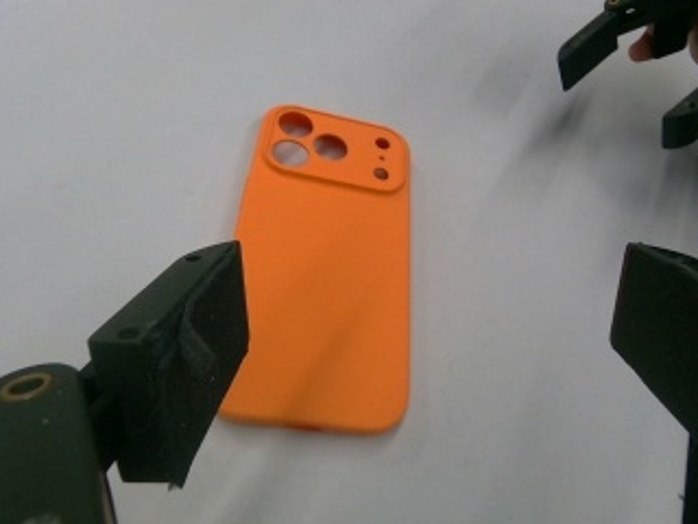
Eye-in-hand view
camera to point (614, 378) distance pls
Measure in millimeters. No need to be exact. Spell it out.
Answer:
Two hundred eight millimetres.
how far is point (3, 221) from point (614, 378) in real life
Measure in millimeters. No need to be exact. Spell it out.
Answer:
Two hundred sixty-four millimetres.
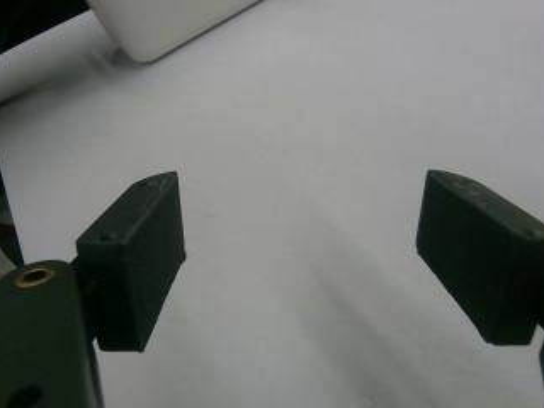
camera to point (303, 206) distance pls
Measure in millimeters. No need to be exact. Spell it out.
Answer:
One hundred ninety-nine millimetres.
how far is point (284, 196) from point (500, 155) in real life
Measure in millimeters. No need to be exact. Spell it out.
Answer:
One hundred fourteen millimetres.
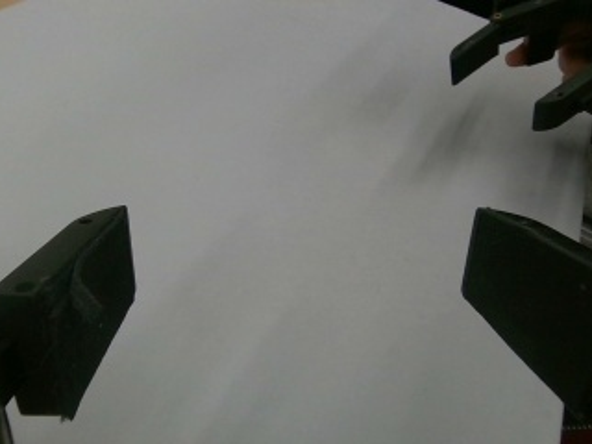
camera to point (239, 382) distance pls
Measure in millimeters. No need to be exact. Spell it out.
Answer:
One hundred ninety-four millimetres.
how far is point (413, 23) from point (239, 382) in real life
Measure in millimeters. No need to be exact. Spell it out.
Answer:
Four hundred twenty-five millimetres.
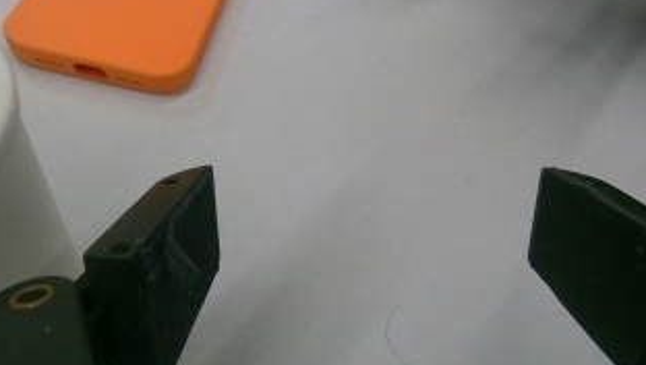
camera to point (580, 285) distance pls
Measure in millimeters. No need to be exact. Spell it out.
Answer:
Eighty-seven millimetres.
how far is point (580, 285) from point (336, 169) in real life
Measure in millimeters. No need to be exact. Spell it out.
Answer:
One hundred nine millimetres.
